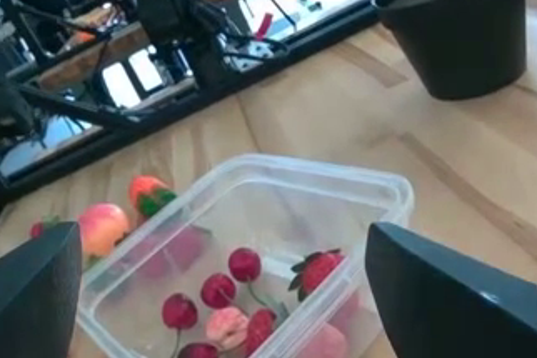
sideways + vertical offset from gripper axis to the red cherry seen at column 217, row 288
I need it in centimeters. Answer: Right 0.8 cm, then down 15.6 cm.
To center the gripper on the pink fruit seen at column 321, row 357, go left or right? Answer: Right.
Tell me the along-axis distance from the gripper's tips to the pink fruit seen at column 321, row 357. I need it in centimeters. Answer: Approx. 11.7 cm.
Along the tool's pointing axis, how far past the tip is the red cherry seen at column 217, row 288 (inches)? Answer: Approx. 8.4 in.
